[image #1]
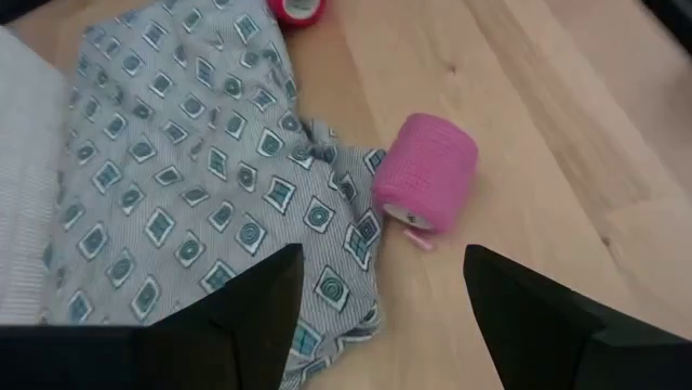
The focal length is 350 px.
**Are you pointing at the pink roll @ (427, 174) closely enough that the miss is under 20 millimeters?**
No

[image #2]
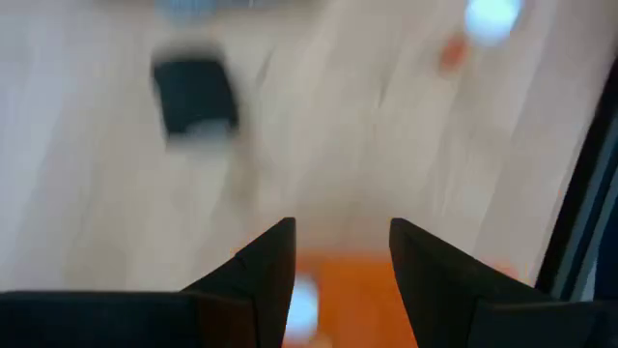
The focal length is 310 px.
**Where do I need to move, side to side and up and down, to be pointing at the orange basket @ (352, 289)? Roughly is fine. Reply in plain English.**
That's 19 millimeters to the right and 97 millimeters down.

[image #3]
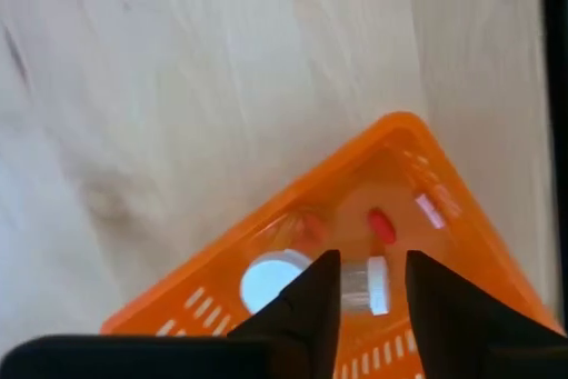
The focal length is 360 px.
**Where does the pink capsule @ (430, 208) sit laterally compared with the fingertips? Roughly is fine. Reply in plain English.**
Roughly 34 millimeters to the right.

